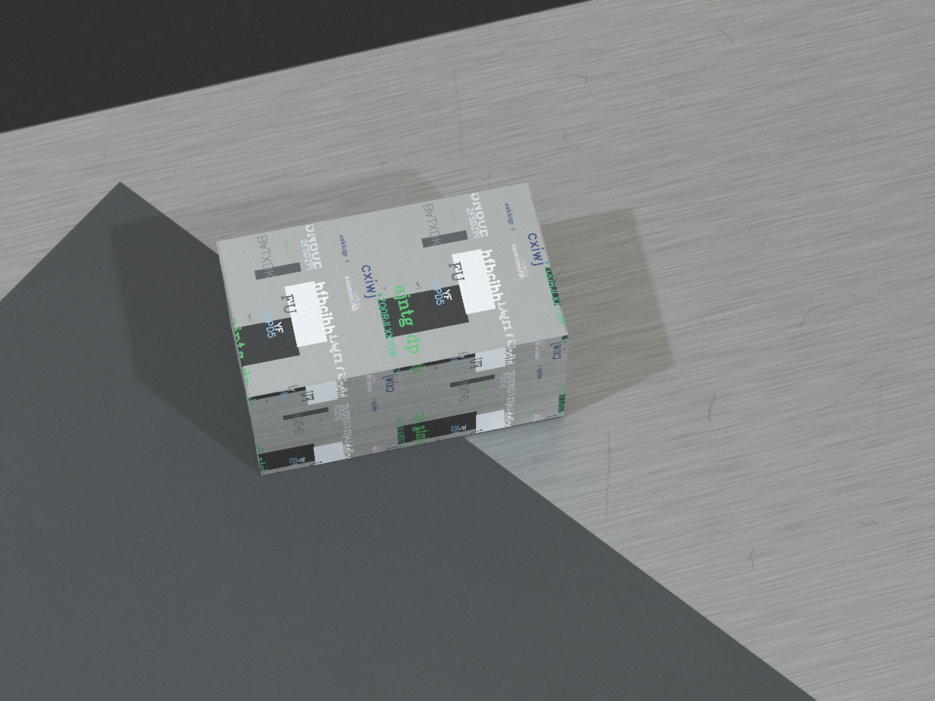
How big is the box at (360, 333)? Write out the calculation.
True span ≈ 12.4 cm
Edges: (237, 358), (557, 295)
Apparent span = √((557 − 237)² + (358 − 295)²) = 326 px
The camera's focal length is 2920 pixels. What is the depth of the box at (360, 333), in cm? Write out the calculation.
Distance = focal length × true span ÷ apparent span = 2920 × 12.4 ÷ 326 = 111.1 cm
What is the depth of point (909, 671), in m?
1.13
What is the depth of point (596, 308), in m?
1.20
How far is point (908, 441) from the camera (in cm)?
116.9
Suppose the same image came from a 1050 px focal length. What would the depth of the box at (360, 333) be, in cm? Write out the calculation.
Distance = focal length × true span ÷ apparent span = 1050 × 12.4 ÷ 326 = 39.9 cm
